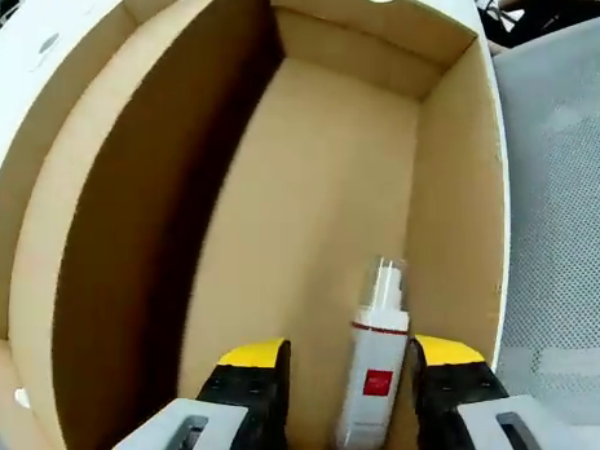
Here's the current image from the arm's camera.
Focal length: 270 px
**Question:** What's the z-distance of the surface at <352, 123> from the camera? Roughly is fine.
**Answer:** 19 cm

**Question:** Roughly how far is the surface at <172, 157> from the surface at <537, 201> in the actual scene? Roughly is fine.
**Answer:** 30 cm

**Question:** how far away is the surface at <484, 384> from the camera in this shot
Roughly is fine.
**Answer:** 6 cm

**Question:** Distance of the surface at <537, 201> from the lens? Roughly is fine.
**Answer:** 19 cm

